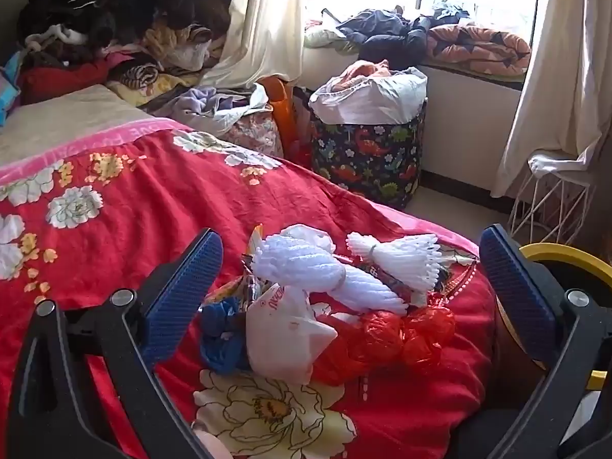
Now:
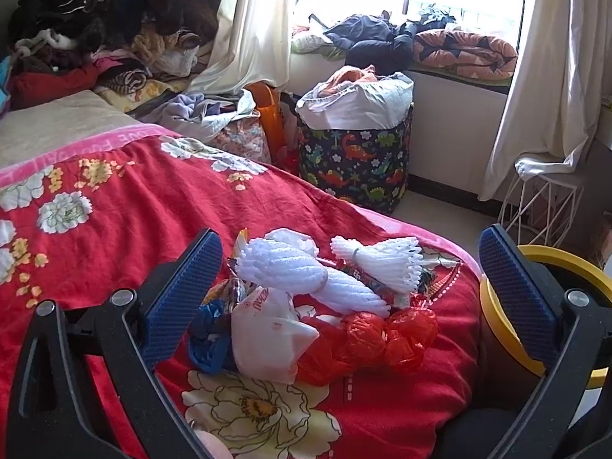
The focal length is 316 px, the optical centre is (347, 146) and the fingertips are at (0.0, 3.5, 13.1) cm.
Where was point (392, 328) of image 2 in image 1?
[409, 327]
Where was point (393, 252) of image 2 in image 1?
[411, 249]
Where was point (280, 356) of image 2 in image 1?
[296, 355]
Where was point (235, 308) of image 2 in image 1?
[250, 306]
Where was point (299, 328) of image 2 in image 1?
[317, 328]
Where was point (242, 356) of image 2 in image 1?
[257, 356]
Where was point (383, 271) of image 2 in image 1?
[401, 268]
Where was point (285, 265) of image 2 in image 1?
[303, 263]
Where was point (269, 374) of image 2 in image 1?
[285, 373]
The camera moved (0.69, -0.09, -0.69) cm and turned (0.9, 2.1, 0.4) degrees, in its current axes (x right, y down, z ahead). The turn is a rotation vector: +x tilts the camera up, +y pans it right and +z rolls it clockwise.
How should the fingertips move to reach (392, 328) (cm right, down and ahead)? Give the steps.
Match in image 1: (409, 327)
Lens distortion: too large to triangulate
Estimated depth ≈ 24.8 cm
Right of the camera ≈ 4.0 cm
Down from the camera ≈ 16.3 cm
Offset = (right, down, depth) - fingertips = (4.0, 16.3, 24.8) - (0.0, 3.5, 13.1) = (4.0, 12.8, 11.7) cm
If I closed now, would that point be between the fingertips? no
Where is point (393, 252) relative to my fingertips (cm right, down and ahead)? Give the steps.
Match in image 1: (411, 249)
Lens distortion: small
With the camera's turn undone = (411, 249) rotated by (-0.9, -2.1, -0.4) degrees = (400, 253)
Parallax in x = 400 - 393 = 7 px, too small to triangulate
Estimated depth ≈ 30.4 cm
Right of the camera ≈ 4.6 cm
Down from the camera ≈ 10.7 cm
Offset = (right, down, depth) - fingertips = (4.6, 10.7, 30.4) - (0.0, 3.5, 13.1) = (4.6, 7.2, 17.3) cm
If I closed now, would that point be between the fingertips? no
